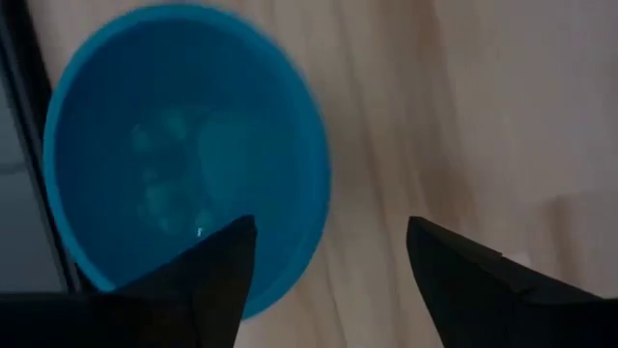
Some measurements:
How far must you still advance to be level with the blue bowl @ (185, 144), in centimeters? 9.6 centimeters more.
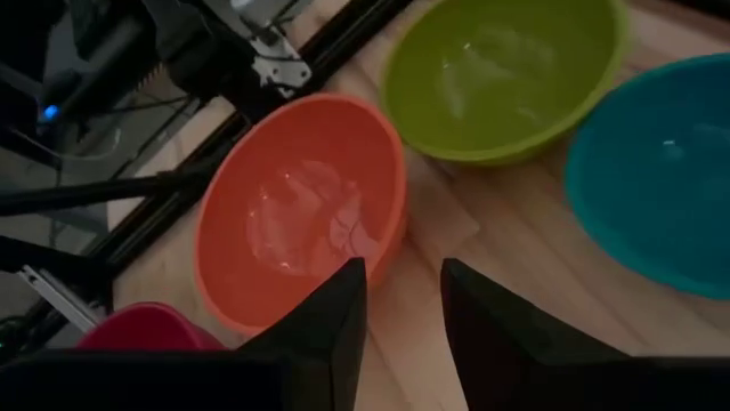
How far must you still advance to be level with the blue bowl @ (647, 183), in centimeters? 15.4 centimeters more.
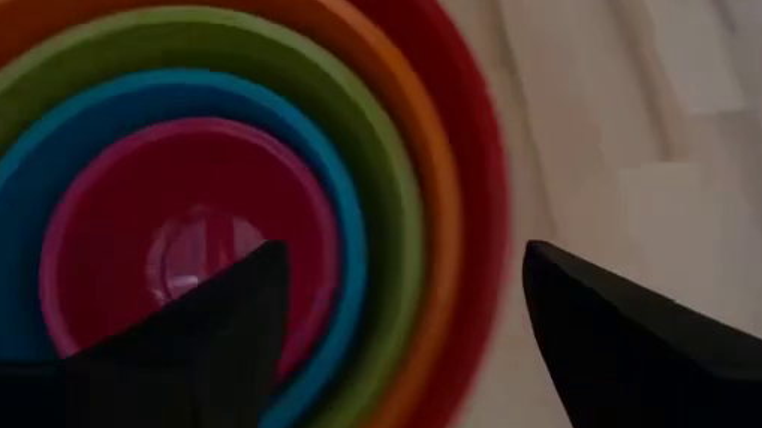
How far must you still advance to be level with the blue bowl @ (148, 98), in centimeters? 10.9 centimeters more.
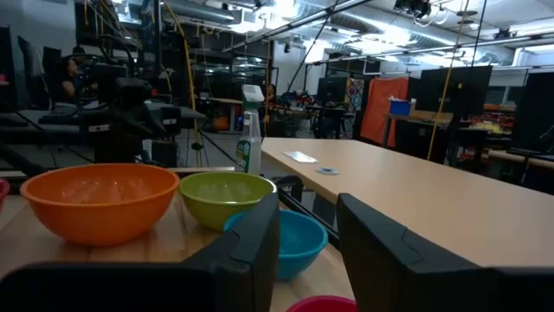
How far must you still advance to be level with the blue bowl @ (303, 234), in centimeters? 28.7 centimeters more.
